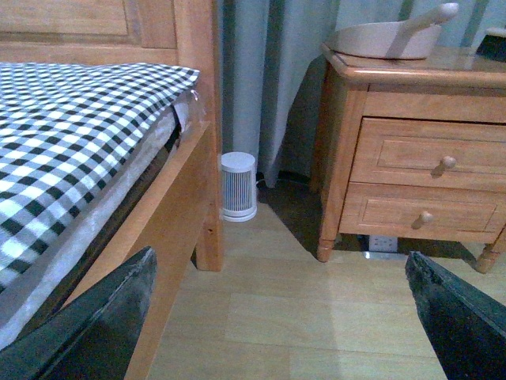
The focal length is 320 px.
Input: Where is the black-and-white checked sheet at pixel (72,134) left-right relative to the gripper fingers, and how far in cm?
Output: Left: 15.5 cm
